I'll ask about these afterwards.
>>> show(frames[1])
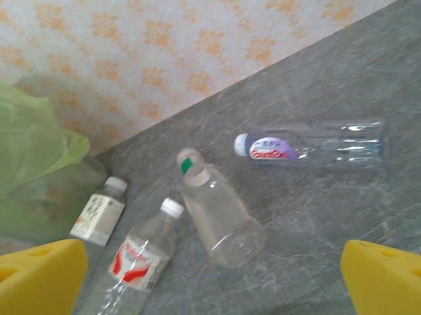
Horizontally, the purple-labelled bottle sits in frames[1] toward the right.
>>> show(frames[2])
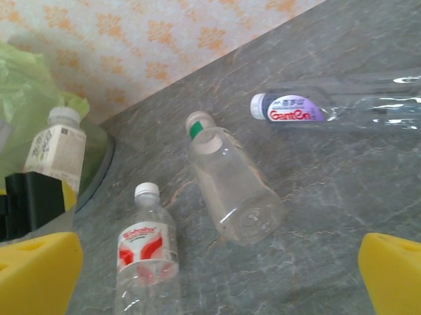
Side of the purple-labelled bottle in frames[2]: right.
